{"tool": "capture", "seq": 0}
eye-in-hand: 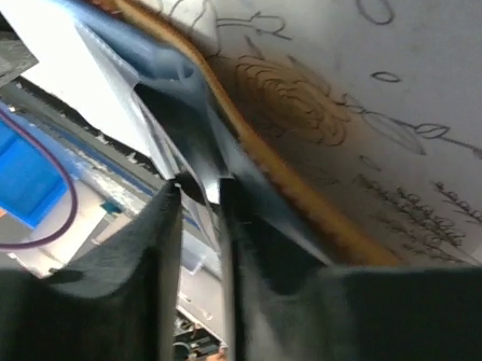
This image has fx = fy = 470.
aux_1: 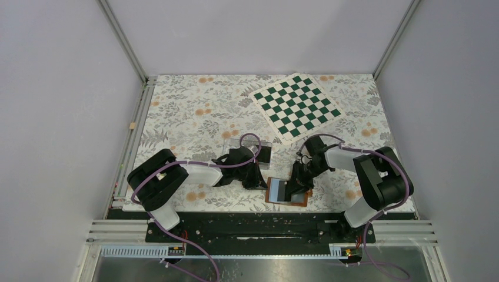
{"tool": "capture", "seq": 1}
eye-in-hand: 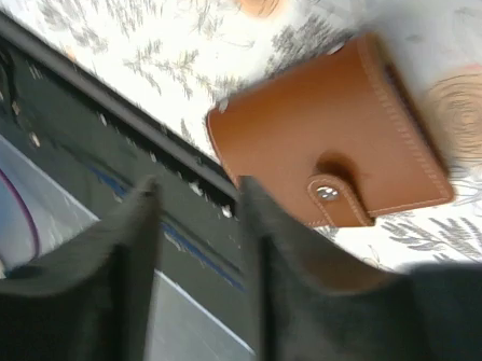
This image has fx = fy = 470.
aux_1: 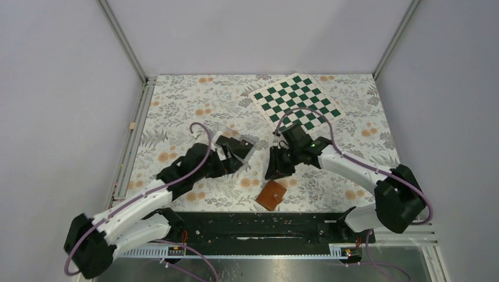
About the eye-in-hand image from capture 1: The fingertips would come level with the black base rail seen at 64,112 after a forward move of one hundred sixty-six millimetres.
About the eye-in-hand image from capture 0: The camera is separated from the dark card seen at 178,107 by one hundred eighteen millimetres.
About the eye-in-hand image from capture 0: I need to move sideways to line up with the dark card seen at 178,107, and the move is five millimetres to the left.
